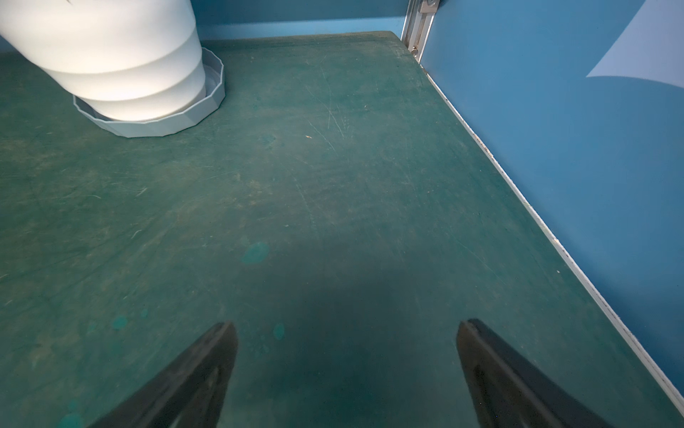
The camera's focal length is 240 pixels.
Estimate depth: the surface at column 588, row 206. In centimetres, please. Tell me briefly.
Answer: Approximately 24.3 centimetres.
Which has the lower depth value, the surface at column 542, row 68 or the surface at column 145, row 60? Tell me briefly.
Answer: The surface at column 145, row 60 is the nearer one.
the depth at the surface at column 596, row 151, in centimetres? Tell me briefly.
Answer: The camera is 23.1 centimetres from the surface at column 596, row 151.
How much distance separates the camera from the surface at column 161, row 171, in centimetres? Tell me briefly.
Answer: The surface at column 161, row 171 sits about 21.8 centimetres away.
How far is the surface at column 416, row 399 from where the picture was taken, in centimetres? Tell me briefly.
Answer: About 14.5 centimetres from the camera.
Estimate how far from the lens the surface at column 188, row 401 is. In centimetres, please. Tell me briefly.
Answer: About 7.0 centimetres.
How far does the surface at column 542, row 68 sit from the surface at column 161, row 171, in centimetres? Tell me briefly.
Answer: Approximately 40.7 centimetres.
